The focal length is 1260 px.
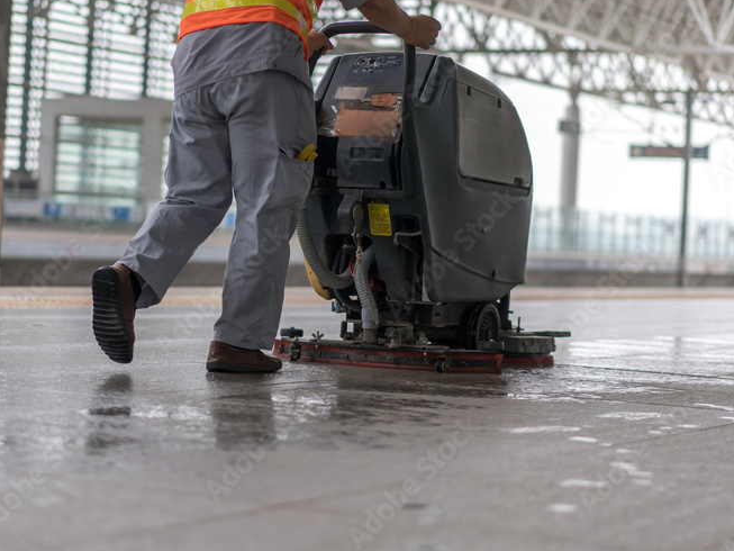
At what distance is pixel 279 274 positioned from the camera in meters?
4.21

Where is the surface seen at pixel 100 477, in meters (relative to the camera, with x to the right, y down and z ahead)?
(-0.48, 0.37, 2.27)

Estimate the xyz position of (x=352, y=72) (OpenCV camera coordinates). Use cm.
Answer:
(-6, -80, 497)

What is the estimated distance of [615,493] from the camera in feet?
7.76

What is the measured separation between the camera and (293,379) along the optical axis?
4.17 metres

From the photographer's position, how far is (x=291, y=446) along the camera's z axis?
8.97 feet

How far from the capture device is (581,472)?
2568 millimetres

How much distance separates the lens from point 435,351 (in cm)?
477

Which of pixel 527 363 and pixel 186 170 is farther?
pixel 527 363

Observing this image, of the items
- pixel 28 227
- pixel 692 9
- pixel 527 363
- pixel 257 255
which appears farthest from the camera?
pixel 692 9

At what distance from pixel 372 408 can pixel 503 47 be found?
34011 millimetres

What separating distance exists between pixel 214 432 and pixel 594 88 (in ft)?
123

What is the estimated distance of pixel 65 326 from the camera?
264 inches

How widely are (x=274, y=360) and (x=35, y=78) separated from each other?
105 feet

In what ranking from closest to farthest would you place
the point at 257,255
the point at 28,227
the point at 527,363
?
1. the point at 257,255
2. the point at 527,363
3. the point at 28,227

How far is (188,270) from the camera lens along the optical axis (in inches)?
774

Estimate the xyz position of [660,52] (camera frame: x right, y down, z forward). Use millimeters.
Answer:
(6645, -5057, 28879)

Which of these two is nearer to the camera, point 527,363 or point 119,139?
point 527,363

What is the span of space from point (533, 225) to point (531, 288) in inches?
340

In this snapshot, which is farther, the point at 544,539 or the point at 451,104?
the point at 451,104

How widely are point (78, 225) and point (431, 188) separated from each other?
17.7 metres

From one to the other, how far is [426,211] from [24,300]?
5.33 metres

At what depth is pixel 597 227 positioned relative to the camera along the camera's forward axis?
35746 millimetres
